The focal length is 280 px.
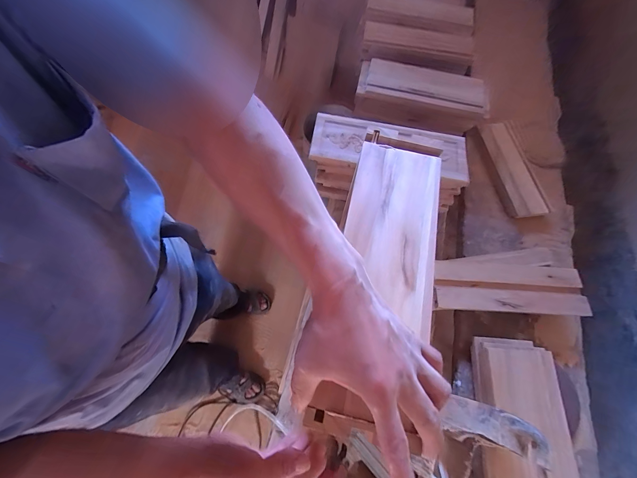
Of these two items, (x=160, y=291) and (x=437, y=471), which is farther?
(x=437, y=471)

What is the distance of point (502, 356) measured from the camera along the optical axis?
56.5 centimetres

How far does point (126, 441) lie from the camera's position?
0.988 feet

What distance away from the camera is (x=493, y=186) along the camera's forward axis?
2.796ft

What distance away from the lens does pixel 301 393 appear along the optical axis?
0.810 ft

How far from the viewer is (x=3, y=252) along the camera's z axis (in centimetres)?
17.5

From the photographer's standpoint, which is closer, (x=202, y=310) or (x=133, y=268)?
(x=133, y=268)

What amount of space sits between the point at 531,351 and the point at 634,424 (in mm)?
368

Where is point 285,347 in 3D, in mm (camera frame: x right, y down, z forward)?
(-151, 500, 1269)

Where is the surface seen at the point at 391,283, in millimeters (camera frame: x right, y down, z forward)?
(83, 50, 312)

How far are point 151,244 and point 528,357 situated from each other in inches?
27.64

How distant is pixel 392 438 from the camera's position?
20.8 cm

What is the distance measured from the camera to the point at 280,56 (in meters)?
2.221

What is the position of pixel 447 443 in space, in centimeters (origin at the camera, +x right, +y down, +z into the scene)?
(26.4, 41.9, 56.4)

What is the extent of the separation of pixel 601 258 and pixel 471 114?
0.584 m

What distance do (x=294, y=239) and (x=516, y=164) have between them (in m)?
0.943

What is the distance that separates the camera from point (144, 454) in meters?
0.289

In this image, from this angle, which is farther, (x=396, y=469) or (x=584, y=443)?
(x=584, y=443)

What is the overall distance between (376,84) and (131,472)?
3.034 feet

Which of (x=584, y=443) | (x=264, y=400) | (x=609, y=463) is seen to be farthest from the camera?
(x=264, y=400)

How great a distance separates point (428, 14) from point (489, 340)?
1122 mm

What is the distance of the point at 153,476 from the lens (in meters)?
0.275

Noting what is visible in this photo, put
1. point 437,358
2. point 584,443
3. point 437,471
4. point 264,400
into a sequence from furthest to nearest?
point 264,400
point 584,443
point 437,471
point 437,358
